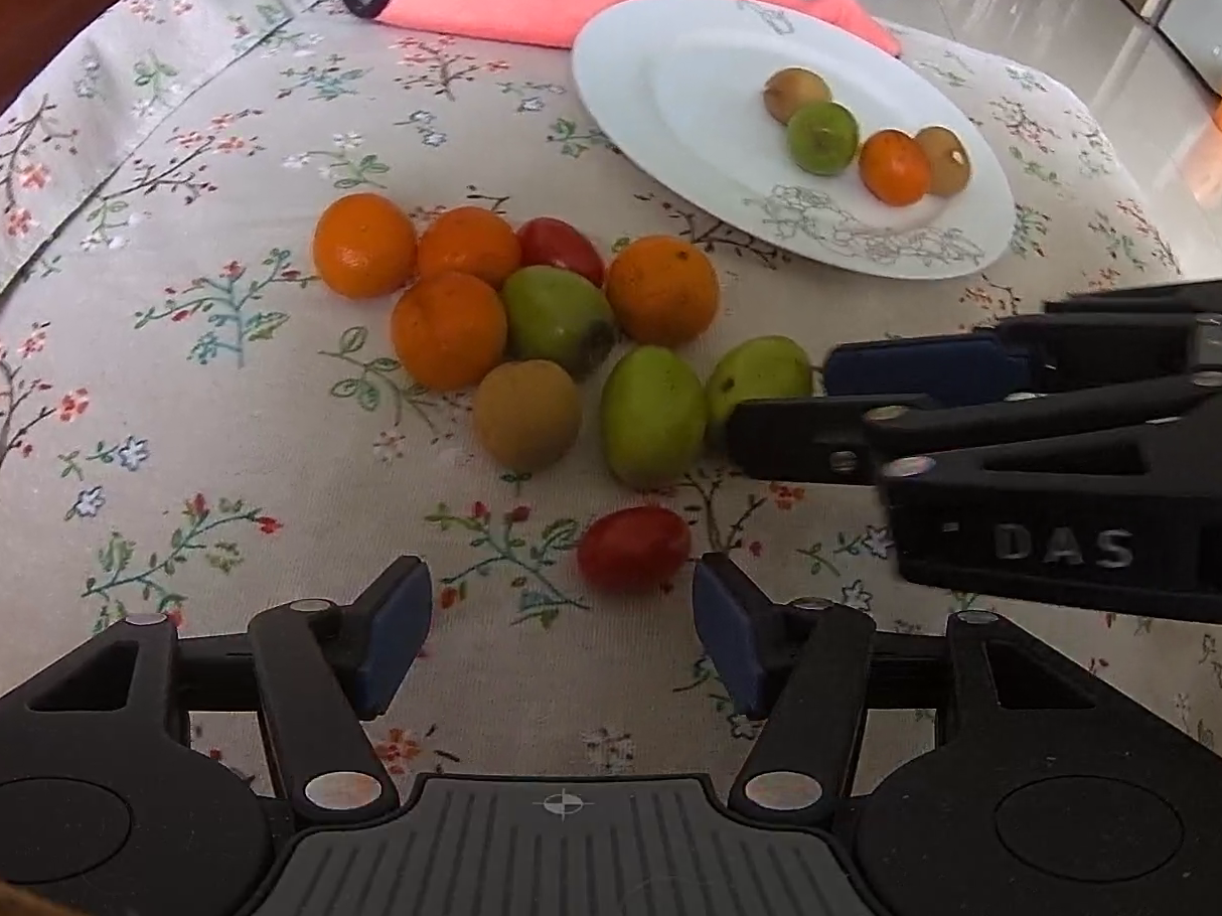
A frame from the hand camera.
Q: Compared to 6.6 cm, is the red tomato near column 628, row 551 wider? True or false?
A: false
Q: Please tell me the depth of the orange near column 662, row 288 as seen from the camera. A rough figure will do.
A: around 21 cm
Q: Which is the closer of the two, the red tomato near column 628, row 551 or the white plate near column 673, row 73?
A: the red tomato
